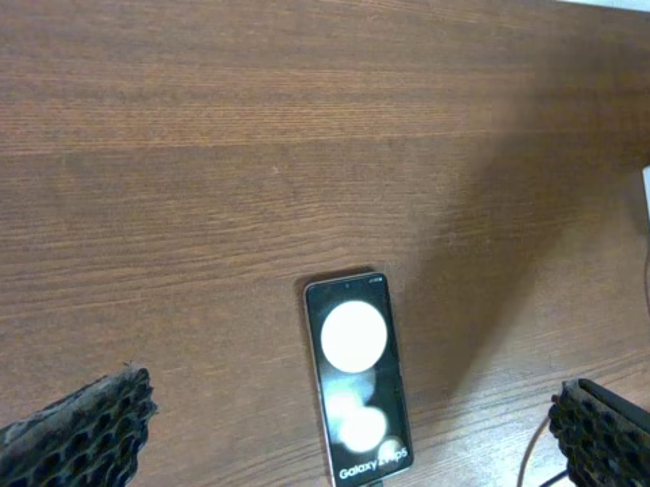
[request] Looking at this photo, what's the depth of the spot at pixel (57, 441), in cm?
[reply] 7.0 cm
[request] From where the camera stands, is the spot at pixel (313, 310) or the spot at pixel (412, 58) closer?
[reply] the spot at pixel (313, 310)
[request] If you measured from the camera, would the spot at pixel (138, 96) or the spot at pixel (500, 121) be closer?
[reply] the spot at pixel (138, 96)
